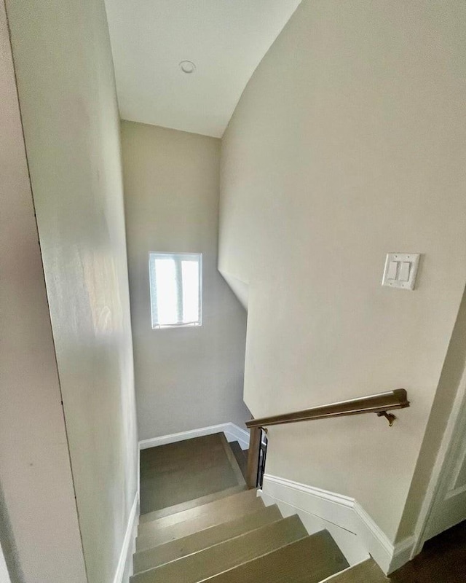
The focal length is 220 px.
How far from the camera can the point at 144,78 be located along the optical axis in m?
1.85

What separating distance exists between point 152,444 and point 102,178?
3586 millimetres

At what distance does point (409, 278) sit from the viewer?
0.74 metres

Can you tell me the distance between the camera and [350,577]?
878 mm

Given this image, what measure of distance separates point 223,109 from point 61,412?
9.20 ft

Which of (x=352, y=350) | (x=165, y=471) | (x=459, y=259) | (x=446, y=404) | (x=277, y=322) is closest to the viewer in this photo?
(x=459, y=259)

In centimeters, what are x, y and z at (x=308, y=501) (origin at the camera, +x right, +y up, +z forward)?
(45, -125, 131)

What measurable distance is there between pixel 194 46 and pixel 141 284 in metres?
2.25

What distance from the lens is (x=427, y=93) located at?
67 centimetres

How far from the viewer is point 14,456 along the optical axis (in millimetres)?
446

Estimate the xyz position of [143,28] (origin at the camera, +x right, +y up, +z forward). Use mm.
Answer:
(-597, 1746, 1460)

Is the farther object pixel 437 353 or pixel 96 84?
pixel 96 84

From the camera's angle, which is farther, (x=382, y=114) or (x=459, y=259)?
(x=382, y=114)

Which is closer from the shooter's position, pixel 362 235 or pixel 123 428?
pixel 362 235

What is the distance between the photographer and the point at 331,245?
1.08 meters

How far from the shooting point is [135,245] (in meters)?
2.68

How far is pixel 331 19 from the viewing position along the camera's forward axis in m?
1.02

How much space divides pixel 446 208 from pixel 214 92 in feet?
7.45

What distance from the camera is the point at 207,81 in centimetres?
190

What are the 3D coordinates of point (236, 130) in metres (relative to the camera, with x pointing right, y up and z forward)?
(0.03, 1.65, 2.25)

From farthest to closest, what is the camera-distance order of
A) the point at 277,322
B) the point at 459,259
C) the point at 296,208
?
the point at 277,322 > the point at 296,208 > the point at 459,259

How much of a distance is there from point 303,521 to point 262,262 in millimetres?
1690

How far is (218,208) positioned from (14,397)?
281 cm
